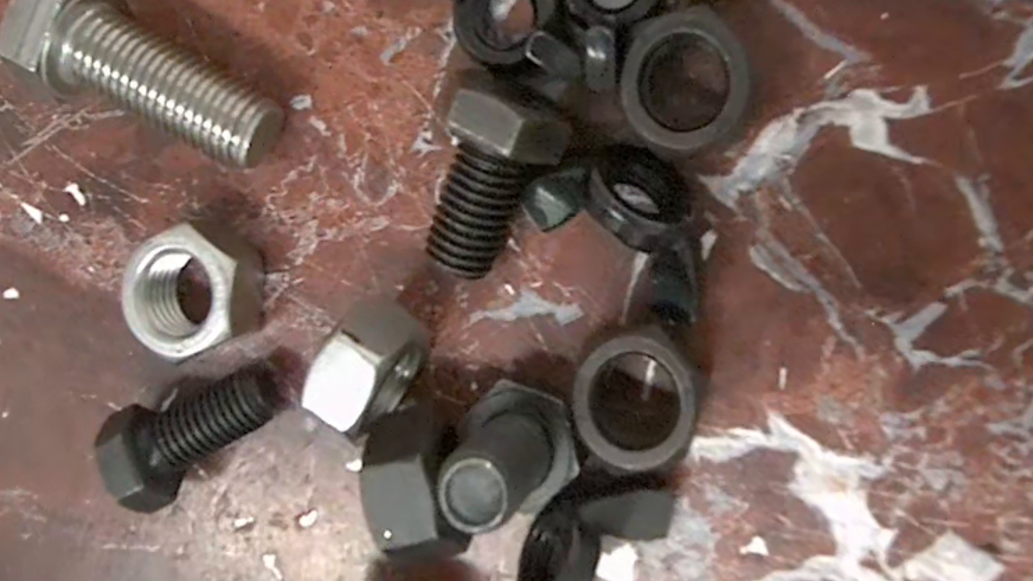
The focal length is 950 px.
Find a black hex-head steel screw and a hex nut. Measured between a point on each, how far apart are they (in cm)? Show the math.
Black hex-head steel screw: at (146, 441), depth ~ 18.3 cm
Hex nut: at (369, 360), depth ~ 16.4 cm
Gap in the image plane ~ 5.1 cm
Depth gap = 18.3 - 16.4 = 1.9 cm
Straight-line distance = sqrt(gap in the image plane**2 + depth gap**2) = sqrt(5.1**2 + 1.9**2) = 5.4 cm
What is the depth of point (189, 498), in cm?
19.6
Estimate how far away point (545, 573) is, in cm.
17.1
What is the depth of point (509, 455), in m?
0.17
